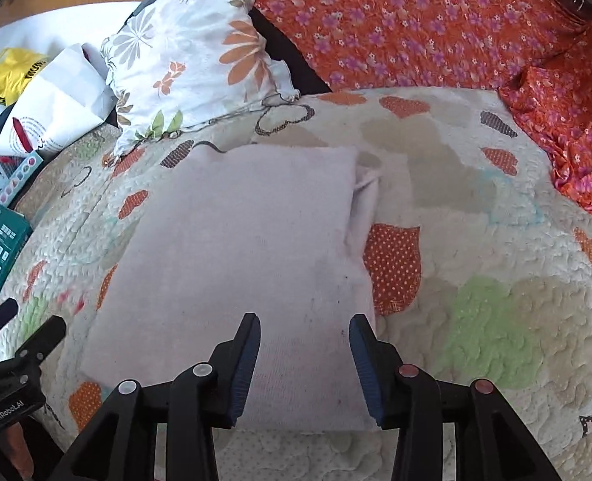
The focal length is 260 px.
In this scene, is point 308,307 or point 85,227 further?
point 85,227

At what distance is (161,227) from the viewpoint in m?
0.208

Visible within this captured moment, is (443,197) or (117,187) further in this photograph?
(117,187)

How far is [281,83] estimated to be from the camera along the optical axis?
0.463 metres

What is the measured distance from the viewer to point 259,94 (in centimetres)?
44.6

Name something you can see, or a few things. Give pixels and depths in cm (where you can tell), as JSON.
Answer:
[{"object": "orange cloth", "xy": [584, 138]}, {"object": "pale pink folded garment", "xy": [240, 253], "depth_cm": 17.9}, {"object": "heart-patterned quilt", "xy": [499, 299], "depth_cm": 15.7}]

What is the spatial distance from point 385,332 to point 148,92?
0.597 m

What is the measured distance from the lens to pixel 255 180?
23.0 centimetres

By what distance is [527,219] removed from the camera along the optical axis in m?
0.198

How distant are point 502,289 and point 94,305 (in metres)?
0.409

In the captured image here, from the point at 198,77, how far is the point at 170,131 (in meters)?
0.128

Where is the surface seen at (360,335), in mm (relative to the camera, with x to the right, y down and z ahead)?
(25, 37, 95)

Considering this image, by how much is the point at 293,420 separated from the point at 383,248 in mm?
154

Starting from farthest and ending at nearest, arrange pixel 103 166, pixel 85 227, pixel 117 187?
pixel 103 166, pixel 117 187, pixel 85 227

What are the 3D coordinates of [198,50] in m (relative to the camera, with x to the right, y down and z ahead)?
(-0.190, -0.368, 0.378)

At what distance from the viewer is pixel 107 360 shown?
0.137 metres

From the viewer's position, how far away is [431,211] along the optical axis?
23.0 cm

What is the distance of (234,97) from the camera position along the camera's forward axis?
1.438ft
